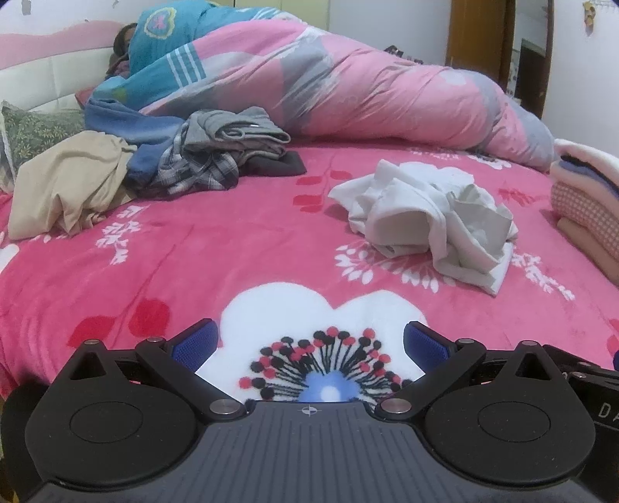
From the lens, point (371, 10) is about 69.3 inches away.
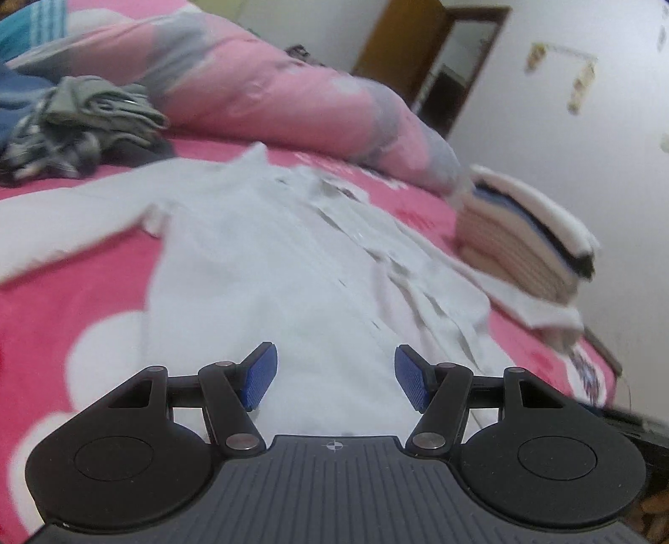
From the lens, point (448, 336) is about 11.9 inches away.
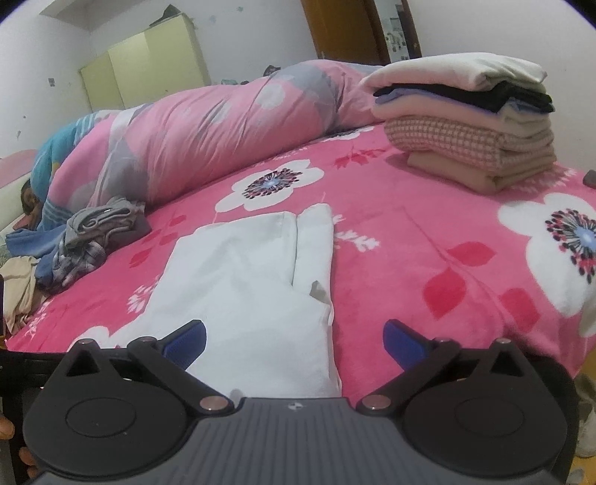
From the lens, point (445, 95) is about 11.9 inches away.
